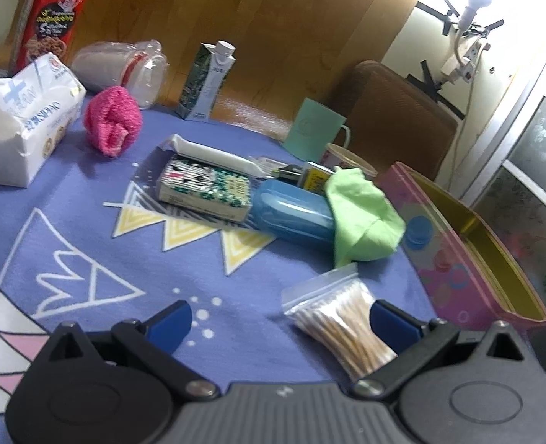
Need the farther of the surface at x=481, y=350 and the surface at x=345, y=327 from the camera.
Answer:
surface at x=345, y=327
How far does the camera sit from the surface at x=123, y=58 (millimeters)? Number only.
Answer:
303
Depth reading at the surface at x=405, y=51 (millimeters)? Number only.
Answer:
472
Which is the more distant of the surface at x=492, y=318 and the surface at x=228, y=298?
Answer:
surface at x=492, y=318
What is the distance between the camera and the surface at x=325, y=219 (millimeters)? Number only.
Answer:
246
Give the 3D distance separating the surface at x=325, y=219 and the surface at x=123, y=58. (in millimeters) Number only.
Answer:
340
